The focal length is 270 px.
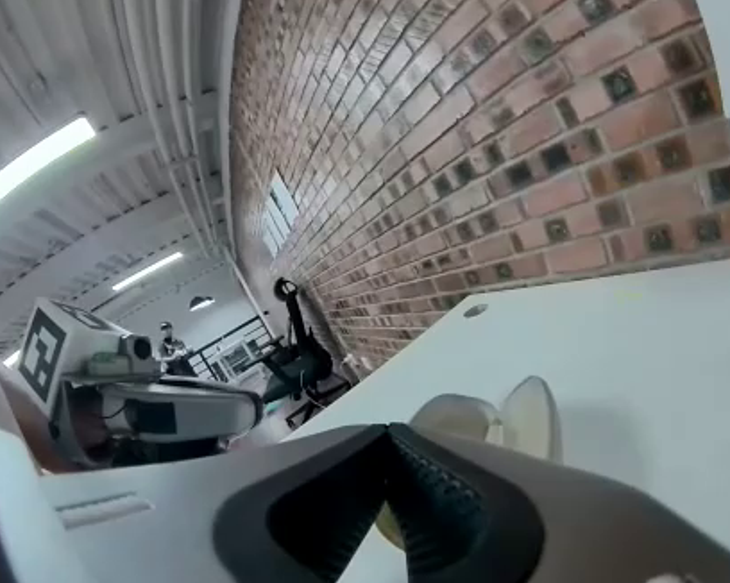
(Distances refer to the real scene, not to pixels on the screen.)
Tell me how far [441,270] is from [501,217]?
0.856 ft

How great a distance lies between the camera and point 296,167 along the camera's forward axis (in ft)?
3.856

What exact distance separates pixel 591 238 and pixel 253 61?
1540mm

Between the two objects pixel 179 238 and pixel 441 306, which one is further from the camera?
pixel 179 238

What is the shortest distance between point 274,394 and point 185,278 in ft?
9.577

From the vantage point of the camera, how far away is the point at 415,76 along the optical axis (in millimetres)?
491

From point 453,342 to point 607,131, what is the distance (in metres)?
0.440

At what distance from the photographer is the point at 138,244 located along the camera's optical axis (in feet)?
10.716

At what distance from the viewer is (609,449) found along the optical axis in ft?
0.488

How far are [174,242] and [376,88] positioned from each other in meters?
4.337

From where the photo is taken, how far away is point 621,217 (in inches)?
12.30

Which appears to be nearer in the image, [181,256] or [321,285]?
[321,285]

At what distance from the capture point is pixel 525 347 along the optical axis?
349mm

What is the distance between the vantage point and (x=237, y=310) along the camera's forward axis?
392.8 centimetres

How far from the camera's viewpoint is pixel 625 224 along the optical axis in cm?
31.2

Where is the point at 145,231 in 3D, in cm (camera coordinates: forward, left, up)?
(312.1, 297.2, 80.3)

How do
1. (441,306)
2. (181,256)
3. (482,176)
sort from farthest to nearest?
1. (181,256)
2. (441,306)
3. (482,176)

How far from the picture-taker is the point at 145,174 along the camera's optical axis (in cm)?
249.4

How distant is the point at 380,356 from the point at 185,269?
3658mm

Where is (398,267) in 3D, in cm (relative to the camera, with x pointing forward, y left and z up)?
(91.0, -11.2, 8.3)

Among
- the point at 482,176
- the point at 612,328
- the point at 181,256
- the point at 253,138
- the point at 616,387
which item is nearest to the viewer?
the point at 616,387

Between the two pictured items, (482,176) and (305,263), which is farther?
(305,263)

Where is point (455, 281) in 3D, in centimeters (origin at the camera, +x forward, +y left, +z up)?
(71.1, -24.6, 2.7)
